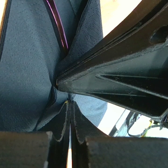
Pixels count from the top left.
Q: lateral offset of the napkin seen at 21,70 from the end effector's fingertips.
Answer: 31 millimetres left
